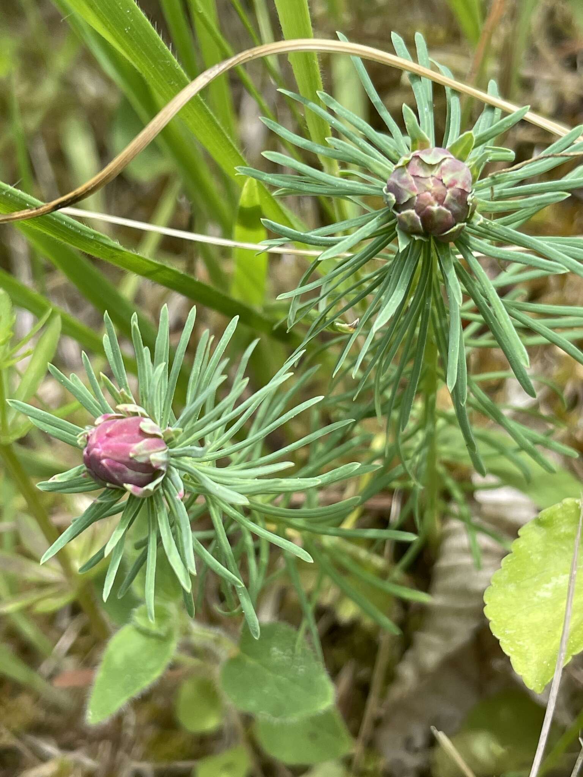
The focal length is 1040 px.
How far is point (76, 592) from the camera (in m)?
0.147
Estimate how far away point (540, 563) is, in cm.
12.4
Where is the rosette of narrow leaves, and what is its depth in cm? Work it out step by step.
Pixel: (187, 462)
Endpoints: (10, 403), (408, 537)
Size in the image = √((408 − 10)² + (537 − 403)²) = 420 px
Real size ≈ 4.2 cm
Distance = focal length × real size / size in the image = 1040 × 4.2 / 420 = 10.4 cm
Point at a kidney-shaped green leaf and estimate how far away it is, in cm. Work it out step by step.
Pixel: (277, 675)
Endpoints: (229, 659), (333, 695)
Size in the image = √((333 − 229)² + (695 − 659)²) = 110 px
Real size ≈ 1.4 cm
Distance = focal length × real size / size in the image = 1040 × 1.4 / 110 = 13.2 cm
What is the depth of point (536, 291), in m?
0.175
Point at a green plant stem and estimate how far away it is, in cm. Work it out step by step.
Pixel: (431, 432)
Endpoints: (431, 248), (431, 541)
Size in the image = 541 − 248 = 293 px
Real size ≈ 3.7 cm
Distance = focal length × real size / size in the image = 1040 × 3.7 / 293 = 13.1 cm
